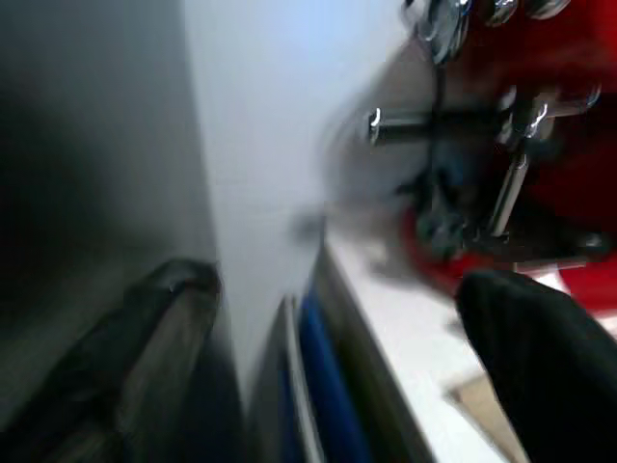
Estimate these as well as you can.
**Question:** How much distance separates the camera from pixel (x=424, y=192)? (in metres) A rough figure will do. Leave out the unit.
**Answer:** 0.40

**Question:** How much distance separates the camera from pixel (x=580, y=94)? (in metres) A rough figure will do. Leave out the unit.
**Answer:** 0.30

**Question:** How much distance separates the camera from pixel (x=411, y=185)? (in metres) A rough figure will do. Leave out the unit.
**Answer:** 0.51

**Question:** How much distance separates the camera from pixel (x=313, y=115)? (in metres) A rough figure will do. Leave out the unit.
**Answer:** 0.48

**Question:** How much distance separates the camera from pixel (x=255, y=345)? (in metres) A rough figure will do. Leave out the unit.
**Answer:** 0.60

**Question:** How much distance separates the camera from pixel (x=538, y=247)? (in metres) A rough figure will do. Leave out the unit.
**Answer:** 0.35

